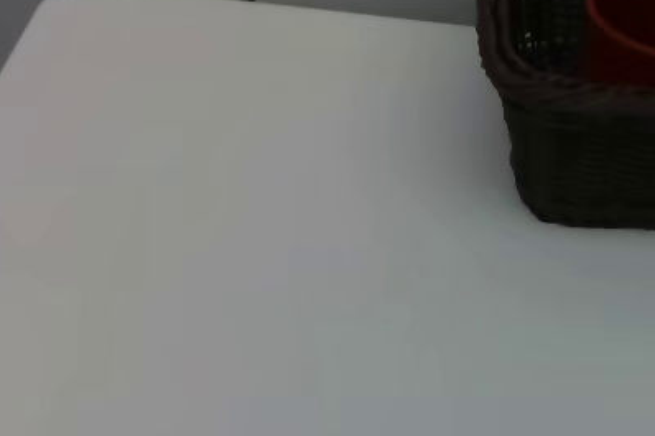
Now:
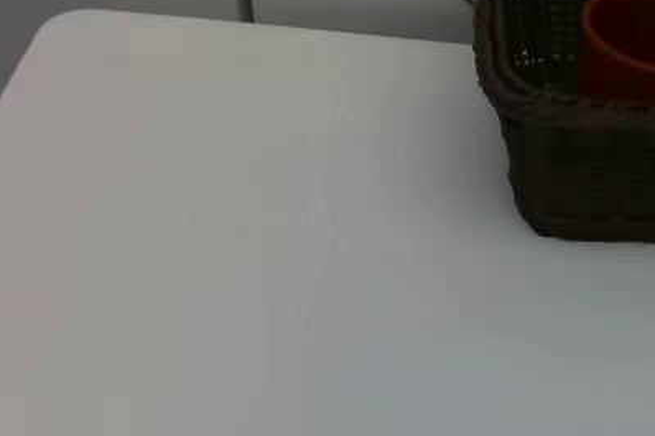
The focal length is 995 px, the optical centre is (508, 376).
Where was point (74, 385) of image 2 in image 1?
[73, 366]
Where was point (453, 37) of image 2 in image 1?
[457, 18]
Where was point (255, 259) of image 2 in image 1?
[255, 241]
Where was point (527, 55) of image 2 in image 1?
[530, 37]
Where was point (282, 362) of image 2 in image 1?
[281, 345]
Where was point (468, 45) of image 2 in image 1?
[471, 26]
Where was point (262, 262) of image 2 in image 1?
[262, 244]
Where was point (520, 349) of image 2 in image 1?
[520, 335]
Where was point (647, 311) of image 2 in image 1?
[648, 298]
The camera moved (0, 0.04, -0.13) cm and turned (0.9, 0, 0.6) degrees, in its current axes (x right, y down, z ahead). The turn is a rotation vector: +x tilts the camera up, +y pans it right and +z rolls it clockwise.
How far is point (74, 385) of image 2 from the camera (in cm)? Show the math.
Same point in image 1: (73, 366)
Lens distortion: small
Corrected for the turn = (73, 366) rotated by (-0.9, 0, -0.6) degrees = (73, 386)
Disparity in x = 73 − 74 = -1 px, too small to triangulate
Estimated depth ≈ 46.1 cm
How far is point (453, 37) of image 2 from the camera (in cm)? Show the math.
Same point in image 1: (457, 18)
Lens distortion: small
Corrected for the turn = (457, 18) rotated by (-0.9, 0, -0.6) degrees = (454, 36)
Disparity in x = 454 − 453 = 1 px, too small to triangulate
Estimated depth ≈ 68.4 cm
